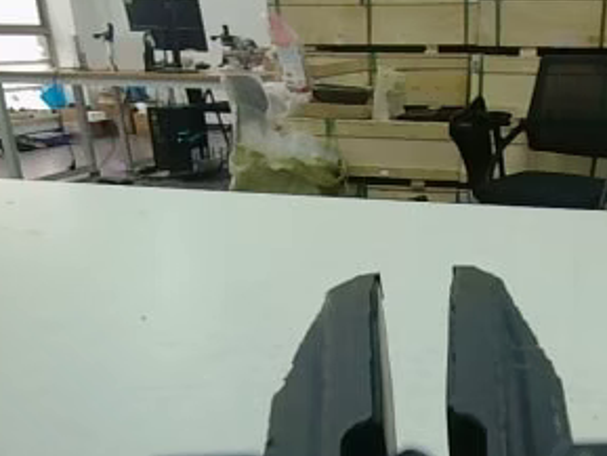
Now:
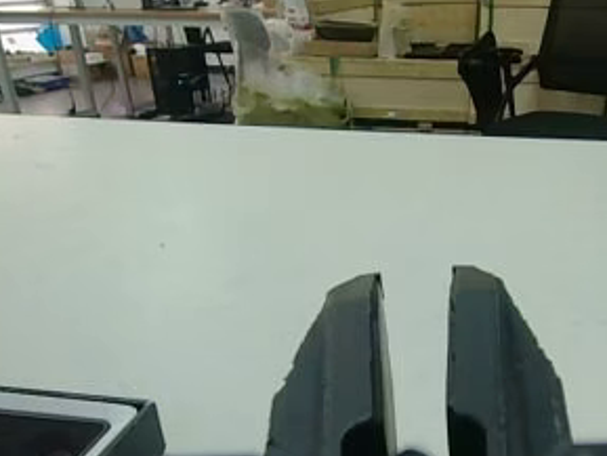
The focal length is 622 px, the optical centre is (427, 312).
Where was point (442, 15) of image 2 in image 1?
[434, 80]
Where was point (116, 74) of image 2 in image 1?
[117, 131]
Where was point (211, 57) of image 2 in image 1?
[210, 116]
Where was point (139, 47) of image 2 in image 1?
[141, 106]
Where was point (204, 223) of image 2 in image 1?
[188, 294]
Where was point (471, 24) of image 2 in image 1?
[462, 88]
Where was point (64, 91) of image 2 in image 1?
[64, 147]
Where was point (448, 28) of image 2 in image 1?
[440, 92]
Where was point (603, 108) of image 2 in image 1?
[590, 168]
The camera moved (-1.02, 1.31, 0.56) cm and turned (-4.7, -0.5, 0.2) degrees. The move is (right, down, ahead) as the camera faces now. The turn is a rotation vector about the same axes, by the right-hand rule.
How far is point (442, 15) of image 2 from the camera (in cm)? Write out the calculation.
In image 1: (434, 80)
Lens distortion: small
Without the rotation = (434, 80) rotated by (4.7, 0.5, -0.2) degrees = (439, 20)
Parallax in y = 20 - 15 = 5 px, too small to triangulate
Depth ≈ 249.0 cm
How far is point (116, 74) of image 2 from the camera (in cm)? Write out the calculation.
In image 1: (117, 131)
Lens distortion: small
Without the rotation = (117, 131) rotated by (4.7, 0.5, -0.2) degrees = (115, 76)
Parallax in y = 76 - 74 = 2 px, too small to triangulate
Depth ≈ 347.1 cm
